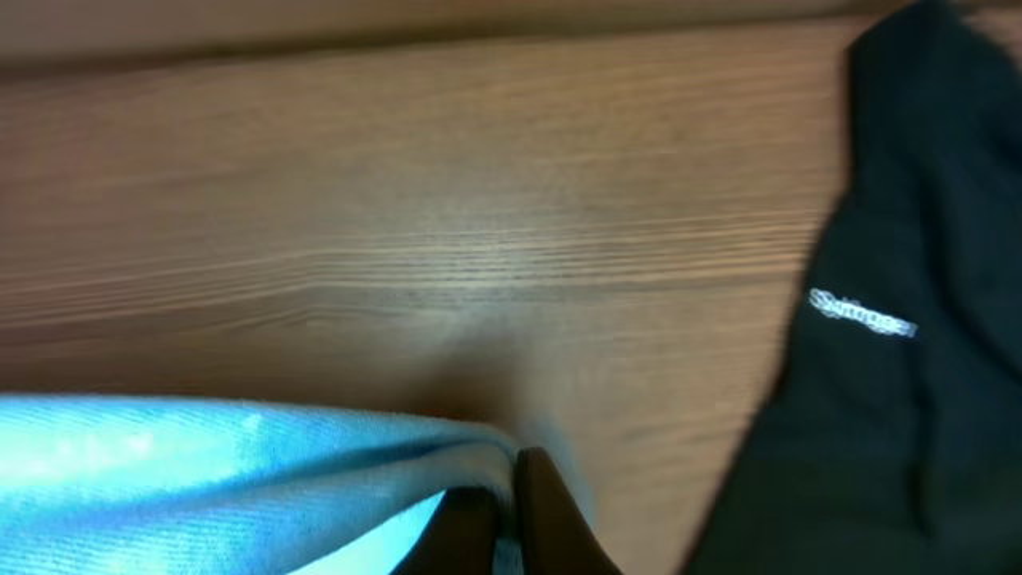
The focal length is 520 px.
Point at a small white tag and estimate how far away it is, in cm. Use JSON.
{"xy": [842, 309], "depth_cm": 31.6}
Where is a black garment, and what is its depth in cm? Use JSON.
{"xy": [874, 484], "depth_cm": 30.6}
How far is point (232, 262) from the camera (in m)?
0.313
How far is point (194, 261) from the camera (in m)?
0.312
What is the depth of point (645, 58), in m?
0.335
